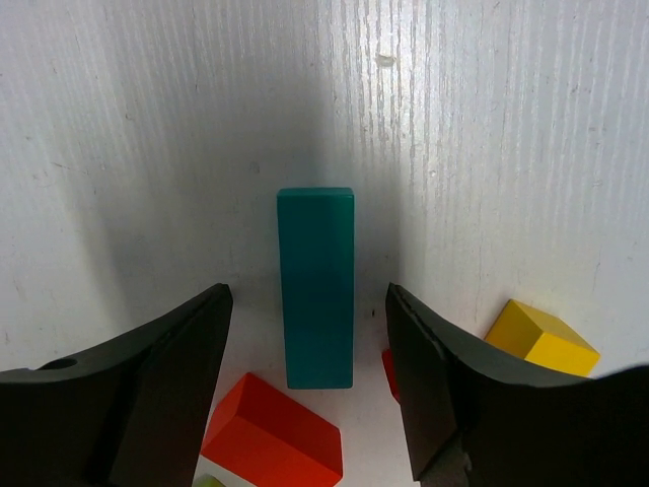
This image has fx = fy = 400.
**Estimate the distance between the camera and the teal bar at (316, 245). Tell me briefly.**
13.3cm.

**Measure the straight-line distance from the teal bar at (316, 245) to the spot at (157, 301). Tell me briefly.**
Straight line: 6.8cm.

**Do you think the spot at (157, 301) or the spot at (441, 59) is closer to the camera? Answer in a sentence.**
The spot at (441, 59) is closer to the camera.

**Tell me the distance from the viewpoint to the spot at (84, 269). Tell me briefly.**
Close to 14.7cm.

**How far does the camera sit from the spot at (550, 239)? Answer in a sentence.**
The spot at (550, 239) sits about 14.6cm away.

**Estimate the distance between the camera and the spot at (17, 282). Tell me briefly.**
14.8cm, roughly.

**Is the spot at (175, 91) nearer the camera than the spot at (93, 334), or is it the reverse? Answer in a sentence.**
The spot at (175, 91) is closer.

